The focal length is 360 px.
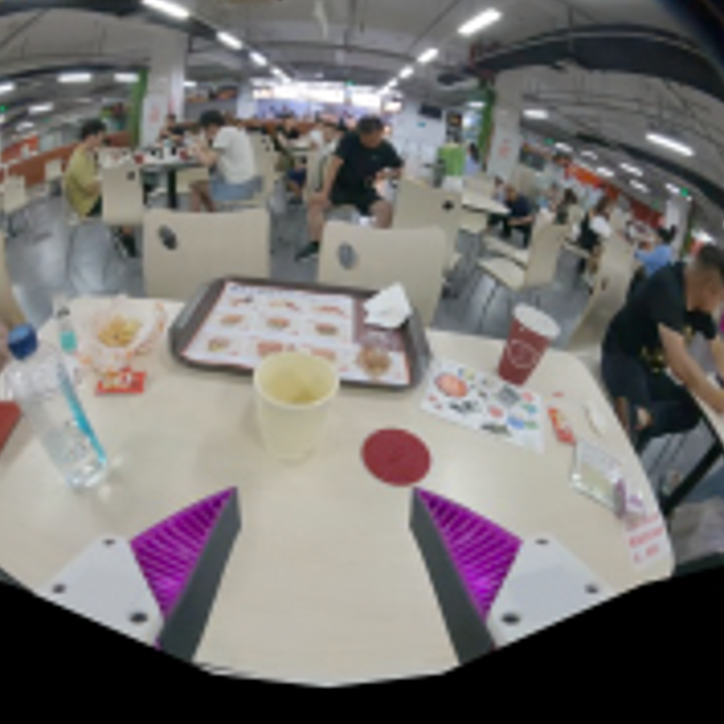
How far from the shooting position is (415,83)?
5556 mm

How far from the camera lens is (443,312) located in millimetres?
2507

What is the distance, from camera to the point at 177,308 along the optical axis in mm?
618

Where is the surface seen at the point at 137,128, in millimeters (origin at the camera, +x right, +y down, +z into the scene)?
(-4179, -4534, 4670)

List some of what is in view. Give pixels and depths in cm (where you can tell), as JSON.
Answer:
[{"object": "cup", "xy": [296, 402]}, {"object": "water bottle", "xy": [67, 398]}, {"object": "desk", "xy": [280, 582], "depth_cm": 29.0}]

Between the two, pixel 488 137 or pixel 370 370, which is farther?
pixel 488 137

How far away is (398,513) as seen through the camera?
1.241 feet

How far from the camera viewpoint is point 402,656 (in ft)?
0.80

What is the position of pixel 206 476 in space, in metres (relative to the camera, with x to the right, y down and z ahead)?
(-0.175, 0.132, 0.366)

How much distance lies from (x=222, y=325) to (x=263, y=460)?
29.2 centimetres

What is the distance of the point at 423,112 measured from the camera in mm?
5945

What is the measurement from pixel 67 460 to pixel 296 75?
7836 millimetres

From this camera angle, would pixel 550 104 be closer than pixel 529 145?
Yes

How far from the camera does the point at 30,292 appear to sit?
1914mm

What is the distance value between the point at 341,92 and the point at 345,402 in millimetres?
7538

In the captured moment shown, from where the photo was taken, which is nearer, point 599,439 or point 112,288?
point 599,439

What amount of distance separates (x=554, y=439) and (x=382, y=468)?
30.4 cm

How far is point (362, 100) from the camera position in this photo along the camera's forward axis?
578.6 cm
